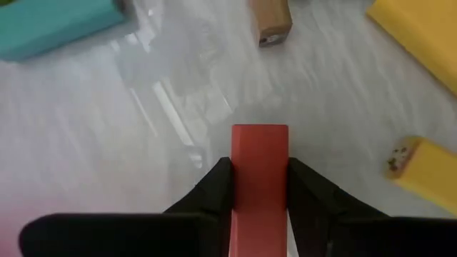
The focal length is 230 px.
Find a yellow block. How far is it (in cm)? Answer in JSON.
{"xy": [423, 163], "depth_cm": 10.4}
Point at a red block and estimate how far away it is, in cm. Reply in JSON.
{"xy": [259, 140], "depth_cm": 9.1}
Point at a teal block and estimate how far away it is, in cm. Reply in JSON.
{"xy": [41, 23], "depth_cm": 12.2}
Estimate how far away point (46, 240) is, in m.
0.037
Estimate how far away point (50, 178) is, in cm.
13.8
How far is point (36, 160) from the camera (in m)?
0.139
